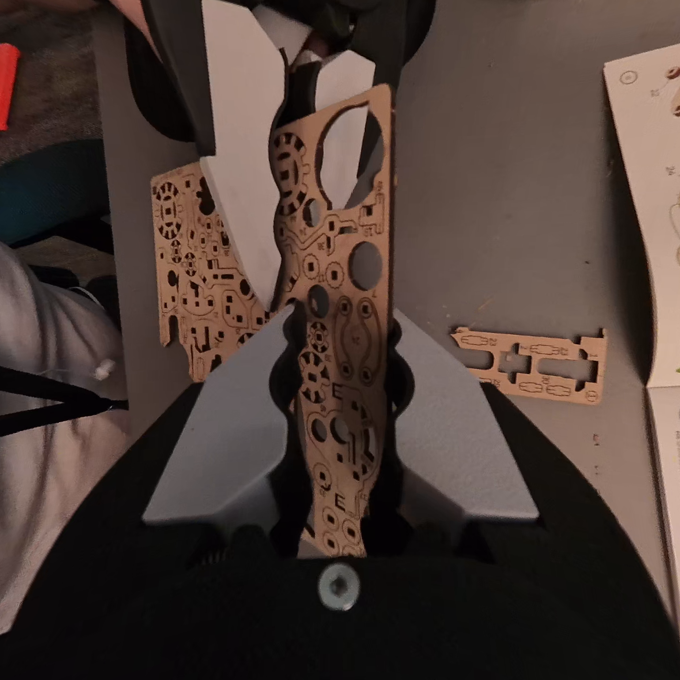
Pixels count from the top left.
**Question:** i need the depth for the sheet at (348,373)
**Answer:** Around 13.4 centimetres.

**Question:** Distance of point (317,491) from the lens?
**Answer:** I'd estimate 15.9 centimetres.

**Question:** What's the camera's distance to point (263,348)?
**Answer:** 10.7 centimetres or so.

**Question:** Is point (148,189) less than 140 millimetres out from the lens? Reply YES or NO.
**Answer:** NO

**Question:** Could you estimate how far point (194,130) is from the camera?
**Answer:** Around 11.3 centimetres.

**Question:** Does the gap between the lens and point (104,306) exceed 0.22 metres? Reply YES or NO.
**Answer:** YES

